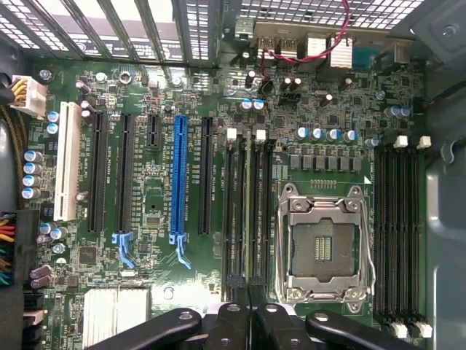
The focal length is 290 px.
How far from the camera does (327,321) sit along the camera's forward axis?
8.9cm

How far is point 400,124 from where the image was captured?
0.244 metres

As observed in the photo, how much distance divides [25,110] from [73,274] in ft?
0.406

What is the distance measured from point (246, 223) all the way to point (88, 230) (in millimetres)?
118

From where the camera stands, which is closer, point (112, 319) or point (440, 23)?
point (440, 23)

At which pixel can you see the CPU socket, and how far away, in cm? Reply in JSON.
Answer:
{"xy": [325, 244], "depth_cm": 23.0}

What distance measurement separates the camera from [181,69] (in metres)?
0.230

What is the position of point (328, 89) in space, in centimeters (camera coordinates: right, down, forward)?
(8.1, -7.5, 24.0)

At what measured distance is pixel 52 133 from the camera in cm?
21.1

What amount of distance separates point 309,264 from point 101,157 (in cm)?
18.3

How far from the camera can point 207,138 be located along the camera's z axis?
8.67 inches

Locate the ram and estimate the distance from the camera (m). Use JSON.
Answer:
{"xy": [247, 218], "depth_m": 0.226}

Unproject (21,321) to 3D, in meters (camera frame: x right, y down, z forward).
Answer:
(-0.139, 0.094, 0.187)

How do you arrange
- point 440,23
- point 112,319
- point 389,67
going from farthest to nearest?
point 389,67
point 112,319
point 440,23

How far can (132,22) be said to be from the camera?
174 mm

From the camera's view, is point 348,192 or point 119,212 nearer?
point 119,212

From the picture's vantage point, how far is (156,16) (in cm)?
16.8

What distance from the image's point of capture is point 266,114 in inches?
9.22

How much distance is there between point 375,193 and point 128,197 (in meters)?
0.200
